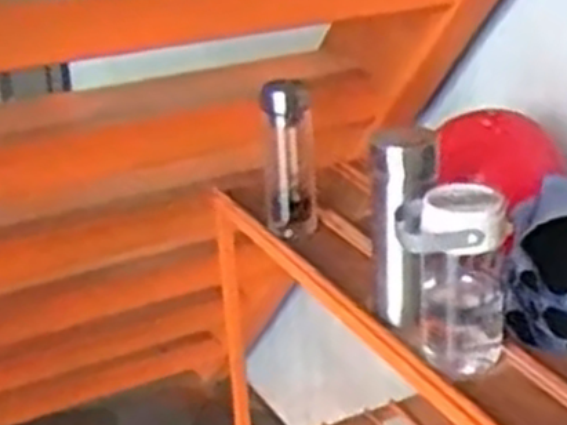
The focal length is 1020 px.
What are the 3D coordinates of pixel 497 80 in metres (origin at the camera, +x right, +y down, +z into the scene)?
(0.310, -0.191, 1.474)

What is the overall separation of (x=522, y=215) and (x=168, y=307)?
3.863ft

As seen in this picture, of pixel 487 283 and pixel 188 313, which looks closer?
pixel 487 283

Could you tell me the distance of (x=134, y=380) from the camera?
2454 millimetres

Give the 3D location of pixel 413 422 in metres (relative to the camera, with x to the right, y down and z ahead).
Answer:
(0.239, 0.389, 1.871)

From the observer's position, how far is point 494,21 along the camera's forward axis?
1.454 meters

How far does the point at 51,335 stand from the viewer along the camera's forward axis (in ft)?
6.789

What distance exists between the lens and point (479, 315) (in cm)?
100.8

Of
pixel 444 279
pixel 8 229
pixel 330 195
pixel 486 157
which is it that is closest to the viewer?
pixel 444 279

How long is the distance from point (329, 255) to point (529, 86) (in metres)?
0.368

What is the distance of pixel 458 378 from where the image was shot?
1.018 metres

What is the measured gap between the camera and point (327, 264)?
1438 mm

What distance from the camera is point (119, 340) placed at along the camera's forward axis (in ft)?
7.278

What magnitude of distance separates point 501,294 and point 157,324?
4.395 feet

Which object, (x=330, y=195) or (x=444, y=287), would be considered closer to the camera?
(x=444, y=287)

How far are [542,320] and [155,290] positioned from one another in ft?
3.942

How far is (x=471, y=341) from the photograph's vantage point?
3.337 feet

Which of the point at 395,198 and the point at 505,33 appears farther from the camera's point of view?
the point at 505,33

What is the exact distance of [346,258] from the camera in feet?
4.737

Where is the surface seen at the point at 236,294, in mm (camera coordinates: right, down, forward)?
(-72, 128, 1603)

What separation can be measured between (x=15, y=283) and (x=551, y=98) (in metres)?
0.982

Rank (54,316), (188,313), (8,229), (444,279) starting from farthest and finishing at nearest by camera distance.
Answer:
(188,313) → (54,316) → (8,229) → (444,279)

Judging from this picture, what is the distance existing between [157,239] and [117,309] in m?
0.244
